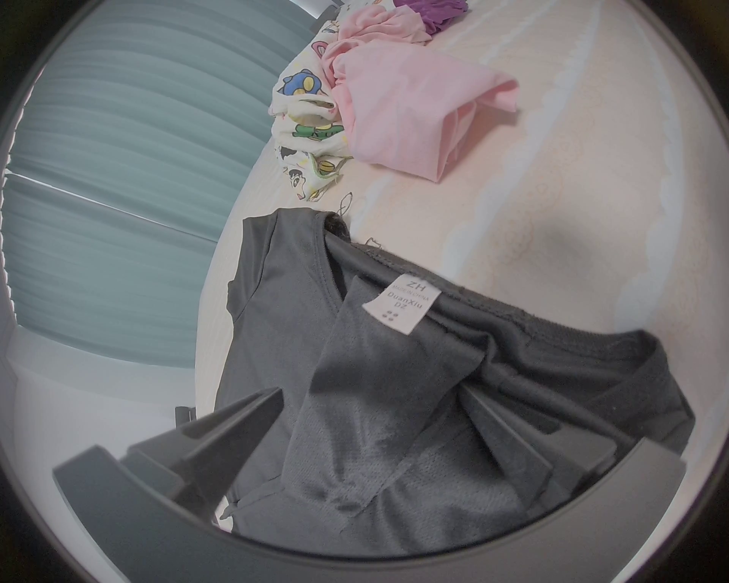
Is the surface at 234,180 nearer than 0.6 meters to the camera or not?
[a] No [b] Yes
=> [a]
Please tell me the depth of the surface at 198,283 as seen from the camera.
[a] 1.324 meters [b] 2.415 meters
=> [a]
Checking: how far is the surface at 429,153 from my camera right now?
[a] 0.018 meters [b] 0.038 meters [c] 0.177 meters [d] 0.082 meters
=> [d]
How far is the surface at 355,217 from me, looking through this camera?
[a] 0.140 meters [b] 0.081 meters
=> [a]
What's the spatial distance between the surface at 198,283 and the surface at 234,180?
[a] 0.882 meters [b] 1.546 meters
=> [a]
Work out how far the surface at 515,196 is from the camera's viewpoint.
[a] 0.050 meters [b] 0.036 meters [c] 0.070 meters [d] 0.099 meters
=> [c]
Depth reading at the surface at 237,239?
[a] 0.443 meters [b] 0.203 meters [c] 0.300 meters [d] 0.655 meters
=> [a]
